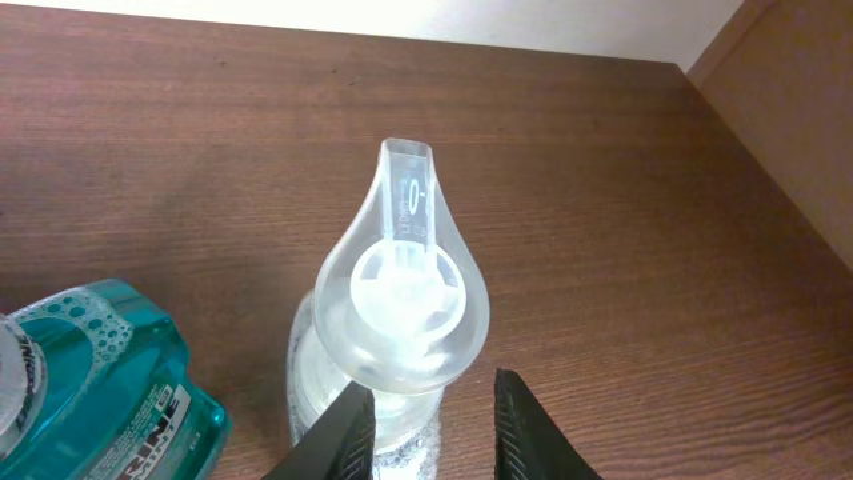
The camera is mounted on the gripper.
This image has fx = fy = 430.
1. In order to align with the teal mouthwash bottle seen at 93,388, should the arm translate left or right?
left
